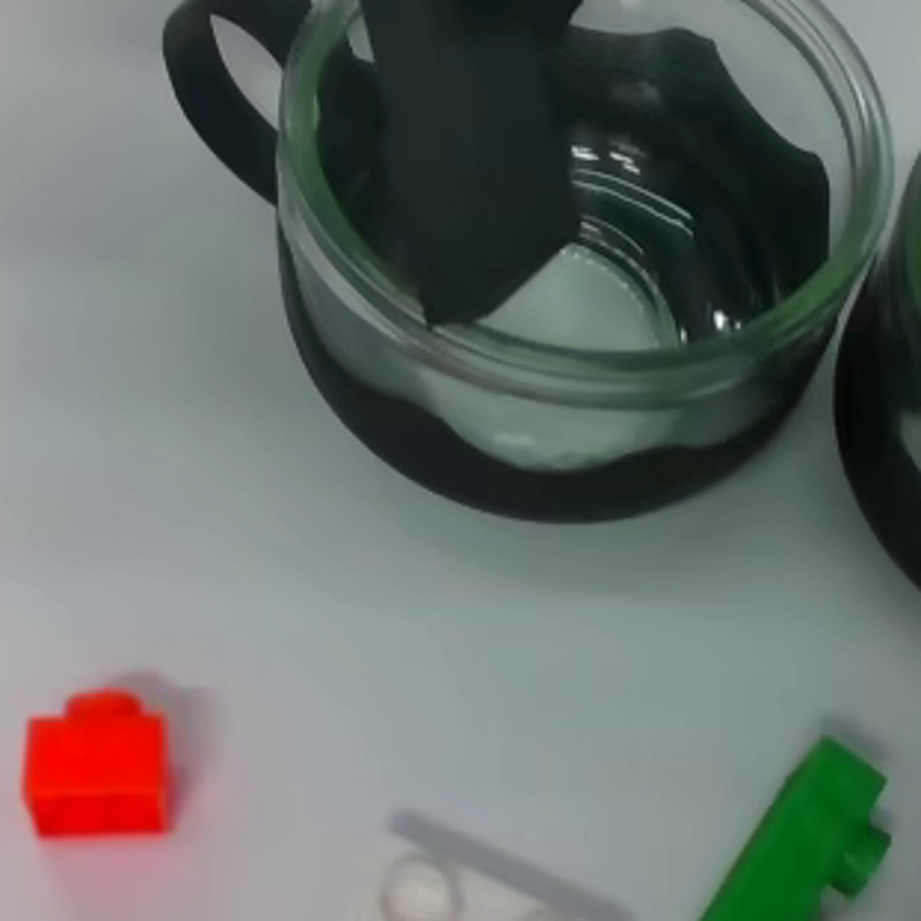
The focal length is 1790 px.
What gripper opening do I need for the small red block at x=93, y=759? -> 1.6 centimeters
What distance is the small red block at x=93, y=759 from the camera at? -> 20.4 centimeters
